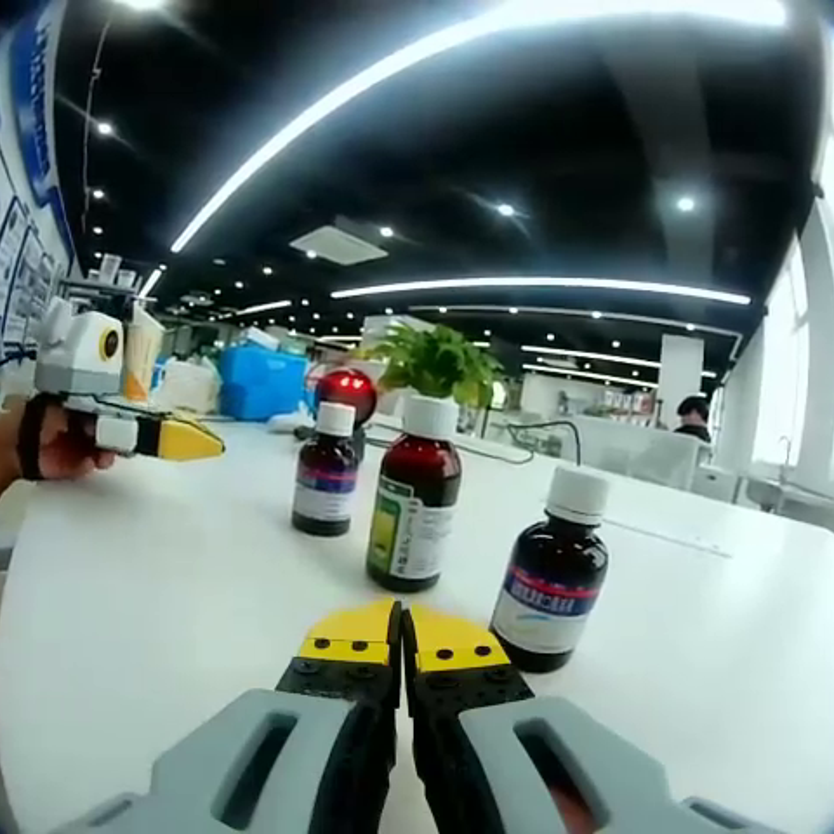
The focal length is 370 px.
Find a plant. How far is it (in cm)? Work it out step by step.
Location: (435, 360)
Edge pixels: (375, 347), (497, 376)
Apparent size = √((497 − 375)² + (376 − 347)²) = 125 px
True size ≈ 33.3 cm
Distance = focal length × true size / apparent size = 370 × 33.3 / 125 = 98.6 cm
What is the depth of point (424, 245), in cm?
396.0
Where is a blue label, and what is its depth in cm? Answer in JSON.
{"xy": [549, 579], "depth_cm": 14.0}
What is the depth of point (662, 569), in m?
0.282
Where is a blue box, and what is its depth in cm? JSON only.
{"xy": [258, 383], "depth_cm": 70.4}
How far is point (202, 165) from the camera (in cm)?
247.7
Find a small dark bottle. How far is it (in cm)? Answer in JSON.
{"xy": [329, 473], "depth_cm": 26.1}
